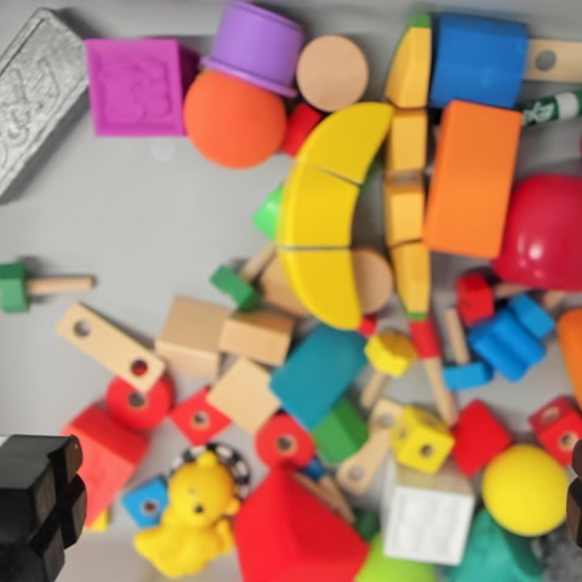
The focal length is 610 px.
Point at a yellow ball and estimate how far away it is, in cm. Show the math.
Pixel: (524, 481)
Edges: (525, 445), (525, 536)
Size in the image = 536 − 445 = 91 px
Actual size ≈ 6.4 cm
Distance = focal length × actual size / size in the image = 610 × 6.4 / 91 = 42.9 cm
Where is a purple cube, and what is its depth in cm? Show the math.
Pixel: (142, 78)
Edges: (89, 87), (187, 87)
Size in the image = 187 − 89 = 98 px
Actual size ≈ 5.8 cm
Distance = focal length × actual size / size in the image = 610 × 5.8 / 98 = 36.1 cm
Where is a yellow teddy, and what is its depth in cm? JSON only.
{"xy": [193, 534], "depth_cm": 46.3}
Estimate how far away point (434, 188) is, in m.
0.378
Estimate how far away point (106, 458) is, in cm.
42.3
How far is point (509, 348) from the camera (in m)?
0.426
